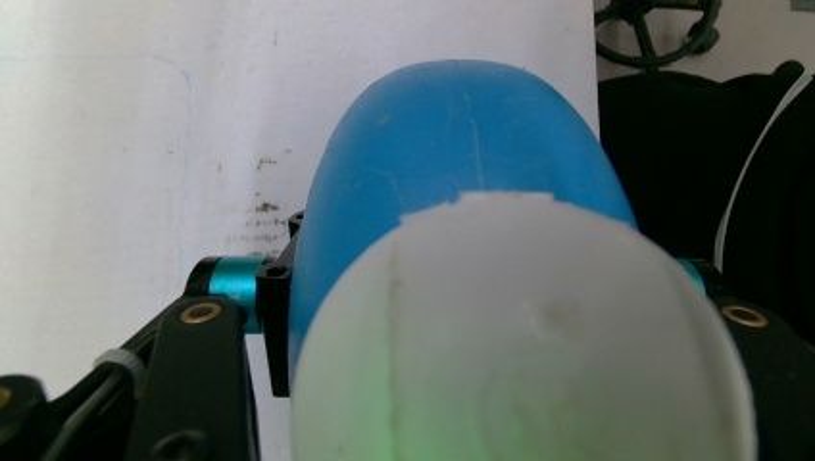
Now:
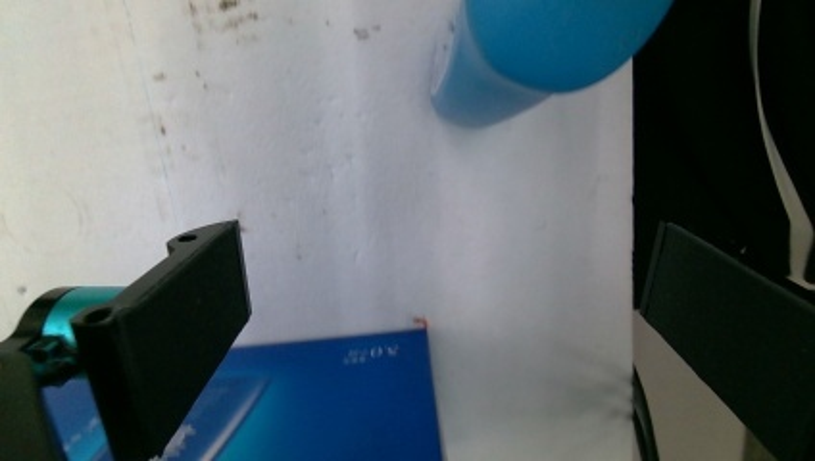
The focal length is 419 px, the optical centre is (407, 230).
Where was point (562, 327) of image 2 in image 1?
out of view
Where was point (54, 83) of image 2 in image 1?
[106, 316]
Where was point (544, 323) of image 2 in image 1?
out of view
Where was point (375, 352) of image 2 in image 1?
out of view
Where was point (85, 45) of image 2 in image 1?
[141, 289]
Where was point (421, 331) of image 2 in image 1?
out of view
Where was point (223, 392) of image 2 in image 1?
out of view
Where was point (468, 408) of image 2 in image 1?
out of view
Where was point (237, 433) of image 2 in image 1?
out of view
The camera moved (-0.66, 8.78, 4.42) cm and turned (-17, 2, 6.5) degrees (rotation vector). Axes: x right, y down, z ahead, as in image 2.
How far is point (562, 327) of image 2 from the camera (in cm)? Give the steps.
Match in image 1: out of view, so can't triangulate
Depth ~ 28.8 cm
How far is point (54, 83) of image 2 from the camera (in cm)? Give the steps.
Match in image 1: (106, 316)
Lens distortion: small
With the camera's turn undone = (106, 316) rotated by (17, -2, -6.5) degrees = (97, 225)
Shift in y = 225 - 83 = 142 px
Pixels from centre = 225 - 230 = -5 px
Depth = (focal length * move down - pixels from centre * move ahead) / shift = (419 * 8.78 - (-5) * 4.42) / 142 = (3678.82 - (-22.1)) / 142 = 3700.92 / 142 = 26.1 cm
